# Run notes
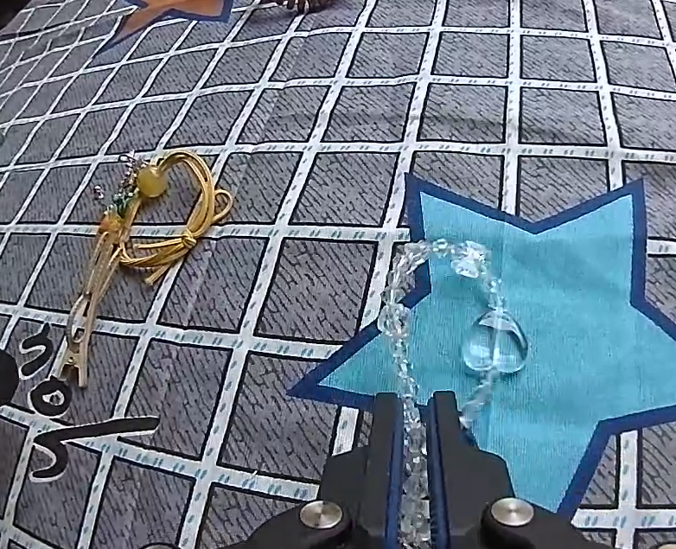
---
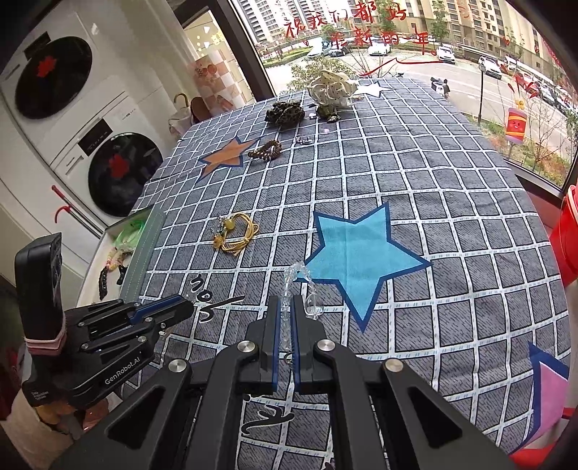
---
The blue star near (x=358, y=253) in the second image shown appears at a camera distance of 205 millimeters.
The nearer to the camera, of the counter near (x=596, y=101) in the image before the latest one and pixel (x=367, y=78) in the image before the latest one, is the counter near (x=596, y=101) in the image before the latest one.
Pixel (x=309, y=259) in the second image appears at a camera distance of 220 millimeters.
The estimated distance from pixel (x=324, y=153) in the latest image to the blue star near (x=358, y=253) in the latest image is 182 millimeters.
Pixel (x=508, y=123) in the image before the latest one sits 194 millimeters from the camera.
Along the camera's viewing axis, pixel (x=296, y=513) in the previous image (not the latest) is 79 millimeters out.
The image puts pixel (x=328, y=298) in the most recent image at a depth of 191 millimeters.
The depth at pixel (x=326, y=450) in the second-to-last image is 143 millimeters.
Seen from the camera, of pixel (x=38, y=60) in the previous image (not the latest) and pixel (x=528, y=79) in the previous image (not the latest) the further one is pixel (x=38, y=60) in the previous image (not the latest).
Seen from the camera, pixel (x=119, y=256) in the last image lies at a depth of 361 millimeters.
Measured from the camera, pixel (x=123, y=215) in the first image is 207 millimeters away.
